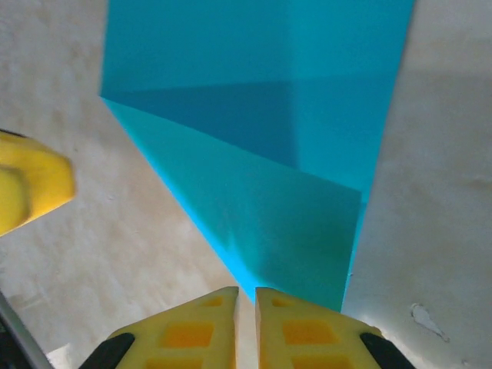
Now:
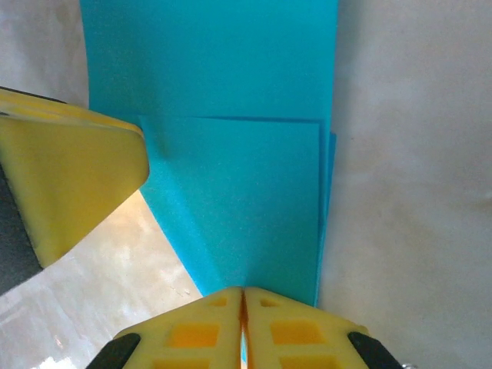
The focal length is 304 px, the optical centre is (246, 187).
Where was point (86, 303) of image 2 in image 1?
[142, 270]
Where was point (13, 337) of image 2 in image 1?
[60, 306]
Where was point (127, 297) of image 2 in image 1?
[184, 263]
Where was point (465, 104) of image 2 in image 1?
[462, 116]
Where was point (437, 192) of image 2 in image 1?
[442, 175]
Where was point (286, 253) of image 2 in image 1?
[328, 220]
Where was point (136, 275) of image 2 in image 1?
[195, 244]
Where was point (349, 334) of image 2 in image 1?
on the gripper
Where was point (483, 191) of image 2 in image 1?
[472, 174]
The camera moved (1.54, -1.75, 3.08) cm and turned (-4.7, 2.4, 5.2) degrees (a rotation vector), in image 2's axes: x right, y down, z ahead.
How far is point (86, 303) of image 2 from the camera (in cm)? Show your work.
In image 1: (142, 270)
Lens distortion: small
Corrected for the turn = (142, 270) rotated by (4.7, -2.4, -5.2) degrees = (137, 254)
Shift in x = 137 - 86 = 51 px
Pixels from centre = 137 - 246 = -109 px
Depth = (focal length * move right - pixels from centre * move ahead) / shift = (304 * 1.54 - (-109) * 3.08) / 51 = (468.16 - (-335.72)) / 51 = 803.88 / 51 = 15.8 cm
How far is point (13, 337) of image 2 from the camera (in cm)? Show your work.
In image 1: (60, 306)
Lens distortion: small
Corrected for the turn = (60, 306) rotated by (4.7, -2.4, -5.2) degrees = (59, 297)
Shift in x = 59 - 13 = 46 px
Pixels from centre = 59 - 246 = -187 px
Depth = (focal length * move right - pixels from centre * move ahead) / shift = (304 * 1.54 - (-187) * 3.08) / 46 = (468.16 - (-575.96)) / 46 = 1044.12 / 46 = 22.7 cm
